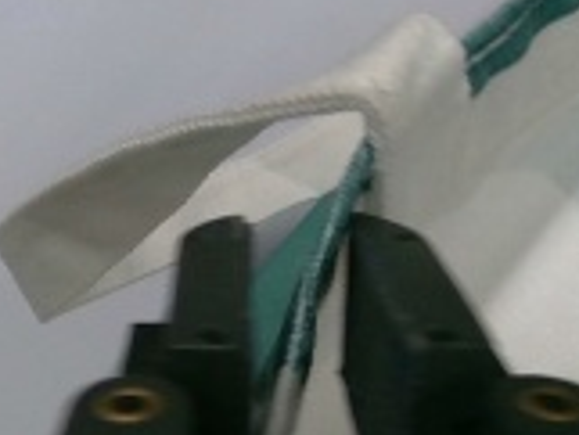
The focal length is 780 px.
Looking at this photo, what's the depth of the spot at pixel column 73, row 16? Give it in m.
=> 0.349 metres
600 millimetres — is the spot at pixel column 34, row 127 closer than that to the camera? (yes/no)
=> yes
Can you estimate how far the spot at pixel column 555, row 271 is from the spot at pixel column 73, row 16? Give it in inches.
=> 10.2 inches
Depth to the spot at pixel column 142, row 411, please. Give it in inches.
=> 2.7 inches
